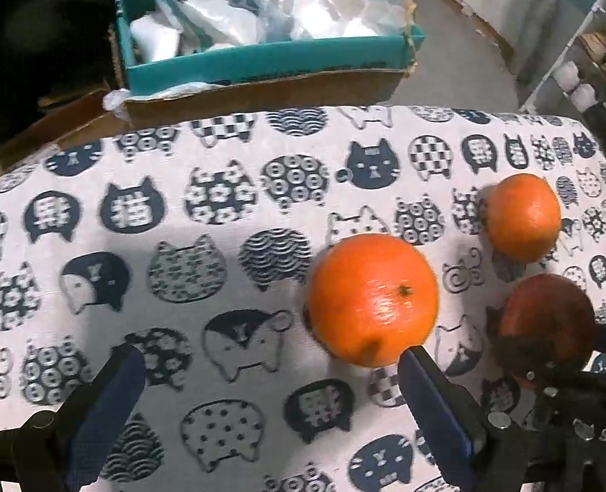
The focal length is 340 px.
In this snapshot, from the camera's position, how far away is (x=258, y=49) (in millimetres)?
285

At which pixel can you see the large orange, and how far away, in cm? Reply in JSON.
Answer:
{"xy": [373, 299], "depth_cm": 14.2}

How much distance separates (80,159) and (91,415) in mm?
161

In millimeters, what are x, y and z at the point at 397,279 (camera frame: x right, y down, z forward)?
(41, 15, 145)

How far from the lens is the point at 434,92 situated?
35.23 inches

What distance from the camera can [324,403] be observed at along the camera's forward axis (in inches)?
6.60

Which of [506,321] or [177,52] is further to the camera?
[177,52]

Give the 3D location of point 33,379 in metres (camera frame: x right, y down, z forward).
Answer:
(-0.130, 0.066, 0.119)

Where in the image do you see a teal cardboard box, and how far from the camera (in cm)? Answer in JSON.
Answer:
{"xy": [267, 56], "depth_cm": 29.8}

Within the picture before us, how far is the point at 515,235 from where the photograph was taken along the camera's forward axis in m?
0.199

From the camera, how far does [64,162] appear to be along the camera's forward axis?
16.6 cm

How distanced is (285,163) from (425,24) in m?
1.344

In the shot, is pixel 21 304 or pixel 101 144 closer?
pixel 21 304

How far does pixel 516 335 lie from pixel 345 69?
0.321 meters

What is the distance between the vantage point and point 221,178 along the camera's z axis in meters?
0.192

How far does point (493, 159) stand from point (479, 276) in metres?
0.101

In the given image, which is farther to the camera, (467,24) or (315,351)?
(467,24)

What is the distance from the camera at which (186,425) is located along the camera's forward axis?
0.465ft

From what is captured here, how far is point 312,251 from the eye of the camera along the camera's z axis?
0.197 m
